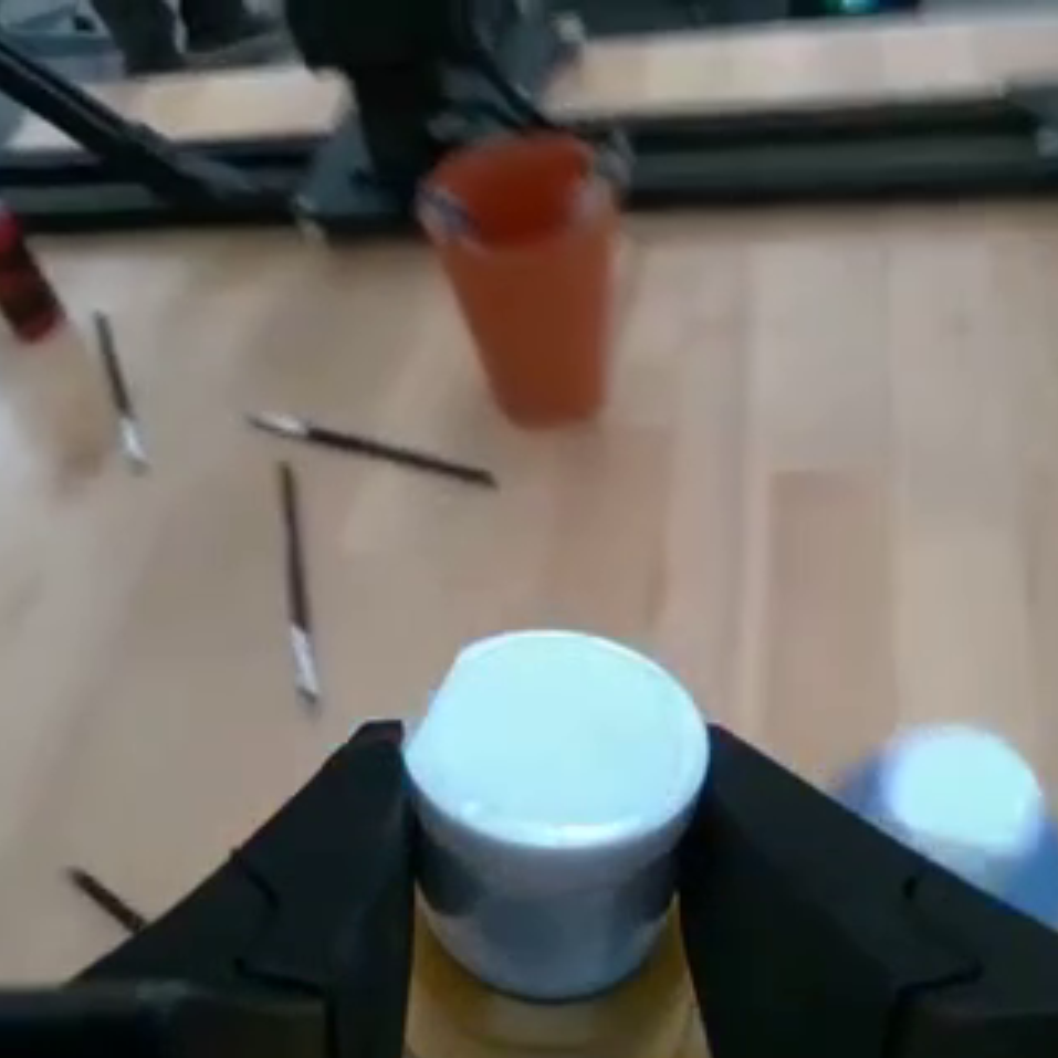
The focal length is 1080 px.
I need the length of the white cap at 555,751. Reply in plain English.
Answer:
Physically, the white cap at 555,751 is about 3.3 centimetres in length.
Width of the white cap at 555,751 please. Reply in plain English.
Answer:
The span of the white cap at 555,751 from edge to edge is 2.3 centimetres.
From the camera, how far is the white cap at 555,751? Reply in plain English.
Answer:
The white cap at 555,751 has a depth from the camera of 9.4 centimetres.
